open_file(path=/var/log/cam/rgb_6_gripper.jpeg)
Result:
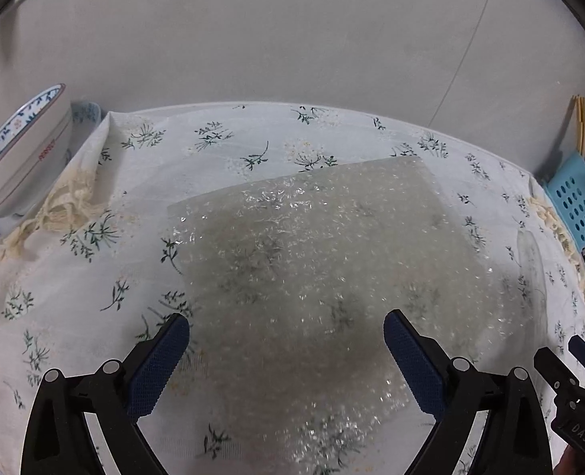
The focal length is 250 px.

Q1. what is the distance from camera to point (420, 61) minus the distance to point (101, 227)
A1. Point (420, 61) is more remote from the camera than point (101, 227) by 4.8 centimeters.

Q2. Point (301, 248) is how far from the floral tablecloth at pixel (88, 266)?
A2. The segment joining the floral tablecloth at pixel (88, 266) and point (301, 248) has a length of 14.8 centimeters.

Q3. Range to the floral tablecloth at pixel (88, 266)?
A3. The distance from the camera to the floral tablecloth at pixel (88, 266) is 12.5 centimeters.

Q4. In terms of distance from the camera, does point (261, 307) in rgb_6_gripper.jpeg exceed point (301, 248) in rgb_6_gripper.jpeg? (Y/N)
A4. N

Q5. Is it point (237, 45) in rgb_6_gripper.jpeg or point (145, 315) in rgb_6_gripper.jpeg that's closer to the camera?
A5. Depth-wise, of point (237, 45) in rgb_6_gripper.jpeg and point (145, 315) in rgb_6_gripper.jpeg, the nearer is point (145, 315) in rgb_6_gripper.jpeg.

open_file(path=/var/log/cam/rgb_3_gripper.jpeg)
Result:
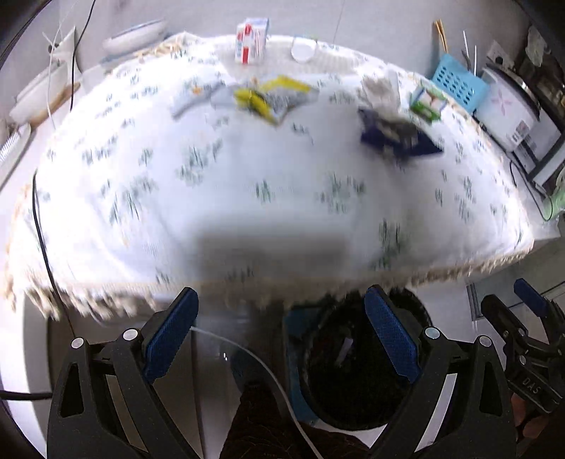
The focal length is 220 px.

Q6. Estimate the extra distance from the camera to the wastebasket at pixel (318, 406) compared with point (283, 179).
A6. How much farther the wastebasket at pixel (318, 406) is than point (283, 179) from the camera: 10.0 centimeters.

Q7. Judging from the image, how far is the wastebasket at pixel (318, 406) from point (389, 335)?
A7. The distance of the wastebasket at pixel (318, 406) from point (389, 335) is about 28.8 centimeters.

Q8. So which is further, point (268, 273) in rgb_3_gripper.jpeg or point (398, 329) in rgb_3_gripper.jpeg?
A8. Comparing point (398, 329) in rgb_3_gripper.jpeg and point (268, 273) in rgb_3_gripper.jpeg, the more distant object is point (268, 273) in rgb_3_gripper.jpeg.

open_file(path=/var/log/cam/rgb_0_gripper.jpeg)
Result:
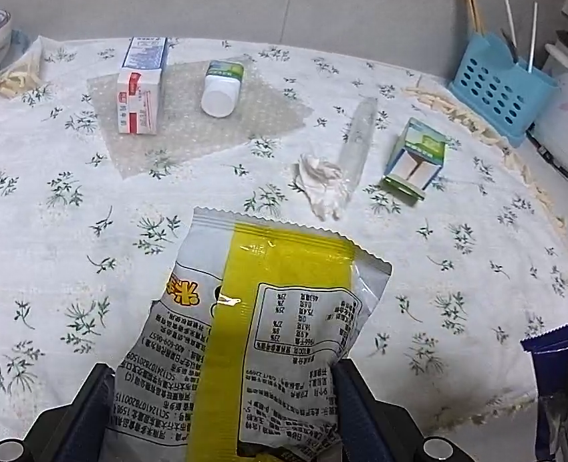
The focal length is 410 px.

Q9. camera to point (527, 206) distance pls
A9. The image puts point (527, 206) at a depth of 50.2 centimeters.

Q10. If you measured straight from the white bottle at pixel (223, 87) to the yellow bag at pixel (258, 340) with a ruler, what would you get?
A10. The yellow bag at pixel (258, 340) lies at a distance from the white bottle at pixel (223, 87) of about 36.1 centimeters.

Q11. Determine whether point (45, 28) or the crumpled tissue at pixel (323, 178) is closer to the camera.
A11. In the depth comparison of point (45, 28) and the crumpled tissue at pixel (323, 178), the closer one is the crumpled tissue at pixel (323, 178).

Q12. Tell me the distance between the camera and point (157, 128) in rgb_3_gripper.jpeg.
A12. Point (157, 128) in rgb_3_gripper.jpeg has a depth from the camera of 17.1 centimeters.

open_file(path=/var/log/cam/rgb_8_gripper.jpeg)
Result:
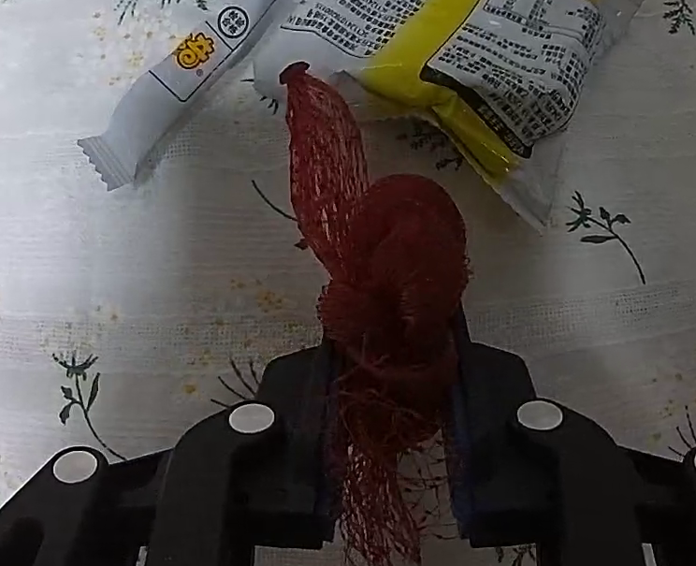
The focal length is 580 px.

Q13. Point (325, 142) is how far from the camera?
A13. Point (325, 142) sits 11.1 centimeters from the camera.

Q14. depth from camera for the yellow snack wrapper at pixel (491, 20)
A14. The range from the camera to the yellow snack wrapper at pixel (491, 20) is 14.1 centimeters.

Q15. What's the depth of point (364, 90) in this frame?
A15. The camera sees point (364, 90) at a depth of 13.2 centimeters.

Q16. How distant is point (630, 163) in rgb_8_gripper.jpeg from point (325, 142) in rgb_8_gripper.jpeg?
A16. Point (630, 163) in rgb_8_gripper.jpeg lies at a distance from point (325, 142) in rgb_8_gripper.jpeg of about 9.1 centimeters.

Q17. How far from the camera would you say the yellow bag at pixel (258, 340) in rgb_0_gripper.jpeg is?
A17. From the look of it, the yellow bag at pixel (258, 340) in rgb_0_gripper.jpeg is 12.1 centimeters from the camera.

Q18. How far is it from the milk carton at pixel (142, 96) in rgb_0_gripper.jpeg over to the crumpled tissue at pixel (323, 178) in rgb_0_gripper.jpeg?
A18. The real-world distance between the milk carton at pixel (142, 96) in rgb_0_gripper.jpeg and the crumpled tissue at pixel (323, 178) in rgb_0_gripper.jpeg is approximately 18.9 centimeters.

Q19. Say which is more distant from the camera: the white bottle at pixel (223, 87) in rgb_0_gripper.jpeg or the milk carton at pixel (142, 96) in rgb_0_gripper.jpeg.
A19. Between the white bottle at pixel (223, 87) in rgb_0_gripper.jpeg and the milk carton at pixel (142, 96) in rgb_0_gripper.jpeg, the object deeper in the scene is the white bottle.

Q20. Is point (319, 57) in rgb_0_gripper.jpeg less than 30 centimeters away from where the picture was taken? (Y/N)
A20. N

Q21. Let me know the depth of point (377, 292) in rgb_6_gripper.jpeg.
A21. Point (377, 292) in rgb_6_gripper.jpeg lies at roughly 14.5 centimeters from the camera.

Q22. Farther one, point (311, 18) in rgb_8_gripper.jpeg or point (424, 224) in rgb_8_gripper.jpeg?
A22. Depth comparison of point (311, 18) in rgb_8_gripper.jpeg and point (424, 224) in rgb_8_gripper.jpeg: the farther is point (311, 18) in rgb_8_gripper.jpeg.

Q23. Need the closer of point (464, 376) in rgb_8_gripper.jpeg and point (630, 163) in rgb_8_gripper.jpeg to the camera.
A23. Looking at point (464, 376) in rgb_8_gripper.jpeg and point (630, 163) in rgb_8_gripper.jpeg, the camera sits closer to point (464, 376) in rgb_8_gripper.jpeg.

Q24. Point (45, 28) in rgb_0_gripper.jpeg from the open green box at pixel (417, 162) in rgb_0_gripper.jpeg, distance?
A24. Straight-line distance, point (45, 28) in rgb_0_gripper.jpeg to the open green box at pixel (417, 162) in rgb_0_gripper.jpeg: 55.1 centimeters.

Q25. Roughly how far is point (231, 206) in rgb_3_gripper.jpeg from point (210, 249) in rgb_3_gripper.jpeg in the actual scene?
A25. The 3D distance between point (231, 206) in rgb_3_gripper.jpeg and point (210, 249) in rgb_3_gripper.jpeg comes to 3.2 centimeters.

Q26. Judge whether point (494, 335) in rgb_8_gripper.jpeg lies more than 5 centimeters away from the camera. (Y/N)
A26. Y

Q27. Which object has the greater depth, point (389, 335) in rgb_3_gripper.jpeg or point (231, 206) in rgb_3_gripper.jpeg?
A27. Measured from the camera, the farther of point (389, 335) in rgb_3_gripper.jpeg and point (231, 206) in rgb_3_gripper.jpeg is point (231, 206) in rgb_3_gripper.jpeg.

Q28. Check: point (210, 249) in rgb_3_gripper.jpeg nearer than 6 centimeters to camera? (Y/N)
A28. N

